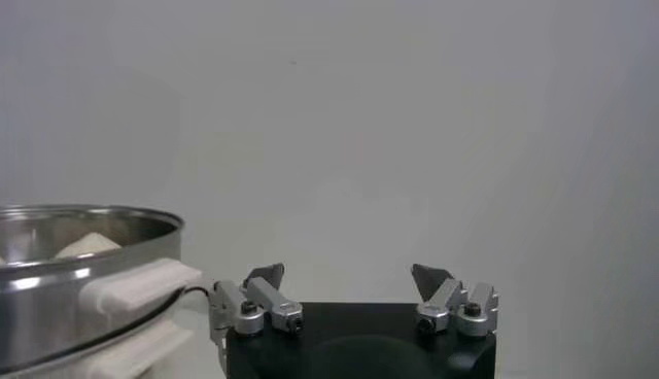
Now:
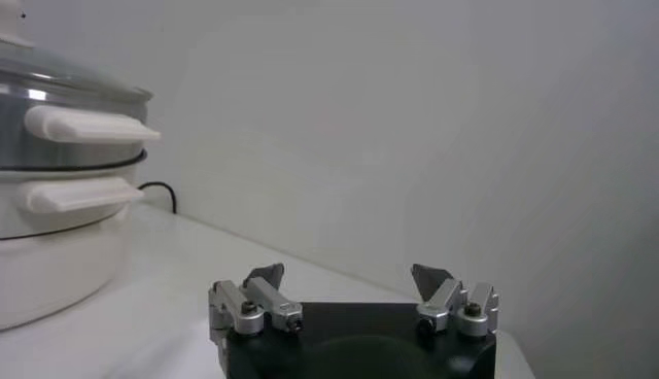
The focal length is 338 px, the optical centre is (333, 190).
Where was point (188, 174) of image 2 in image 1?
[220, 272]
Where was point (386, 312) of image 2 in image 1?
on the gripper
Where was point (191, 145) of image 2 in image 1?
[218, 243]
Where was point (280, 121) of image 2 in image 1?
[302, 205]
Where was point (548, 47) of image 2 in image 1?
[554, 92]
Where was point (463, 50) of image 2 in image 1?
[470, 109]
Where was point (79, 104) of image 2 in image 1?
[124, 267]
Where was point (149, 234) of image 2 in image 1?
[193, 346]
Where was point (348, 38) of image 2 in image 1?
[354, 117]
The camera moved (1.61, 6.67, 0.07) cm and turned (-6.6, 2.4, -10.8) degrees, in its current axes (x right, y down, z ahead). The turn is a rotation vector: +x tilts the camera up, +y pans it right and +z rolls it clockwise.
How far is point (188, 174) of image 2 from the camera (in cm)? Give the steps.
In image 1: (220, 272)
Lens distortion: small
Without the rotation = (220, 272) rotated by (6.6, -2.4, 10.8) degrees = (196, 209)
Disparity in y = 209 - 174 = 35 px
Pixels from centre = 209 - 190 = 19 px
Depth = (focal length * move down - pixels from centre * move ahead) / disparity = (338 * 6.67 - 19 * 0.07) / 35 = (2254.46 - 1.33) / 35 = 2253.13 / 35 = 64.4 cm
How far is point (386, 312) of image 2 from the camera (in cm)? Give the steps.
In image 1: it moves with the camera, so can't triangulate
Depth by eye: about 16.2 cm
